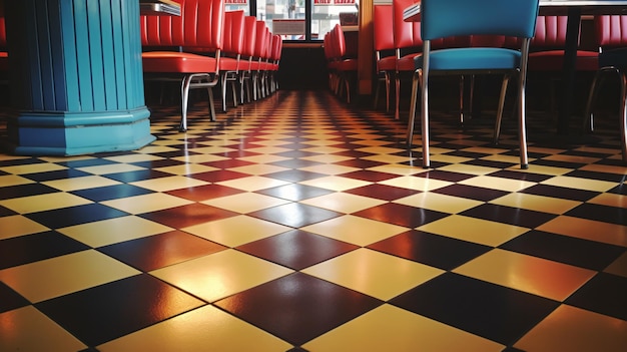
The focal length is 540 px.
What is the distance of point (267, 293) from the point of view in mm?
1067

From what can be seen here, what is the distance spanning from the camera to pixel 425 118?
8.41 ft

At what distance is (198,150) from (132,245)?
5.55 ft

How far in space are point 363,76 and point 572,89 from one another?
326 cm

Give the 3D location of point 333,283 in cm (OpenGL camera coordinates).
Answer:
(4, -22, -112)

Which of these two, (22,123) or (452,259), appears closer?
(452,259)

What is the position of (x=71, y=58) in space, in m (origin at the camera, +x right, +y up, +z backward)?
(-1.21, 0.59, -2.69)

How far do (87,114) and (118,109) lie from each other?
0.62ft

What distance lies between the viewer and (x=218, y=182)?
7.08 ft

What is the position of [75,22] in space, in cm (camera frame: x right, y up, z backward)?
(-119, 76, -267)

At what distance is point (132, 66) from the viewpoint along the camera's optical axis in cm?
311

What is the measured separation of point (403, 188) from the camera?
6.77 ft

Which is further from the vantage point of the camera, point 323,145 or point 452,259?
point 323,145

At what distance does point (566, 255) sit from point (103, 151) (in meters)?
2.34

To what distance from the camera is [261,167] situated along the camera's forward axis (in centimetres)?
249

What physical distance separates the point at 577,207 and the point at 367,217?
28.3 inches

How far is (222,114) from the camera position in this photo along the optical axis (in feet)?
18.2

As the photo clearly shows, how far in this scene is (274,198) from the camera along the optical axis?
6.17 ft

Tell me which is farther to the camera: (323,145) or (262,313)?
(323,145)

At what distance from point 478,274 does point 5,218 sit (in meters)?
1.35

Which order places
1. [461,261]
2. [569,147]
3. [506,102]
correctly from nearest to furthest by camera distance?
[461,261] → [569,147] → [506,102]

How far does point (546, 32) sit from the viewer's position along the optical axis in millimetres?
4801

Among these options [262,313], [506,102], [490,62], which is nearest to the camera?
[262,313]
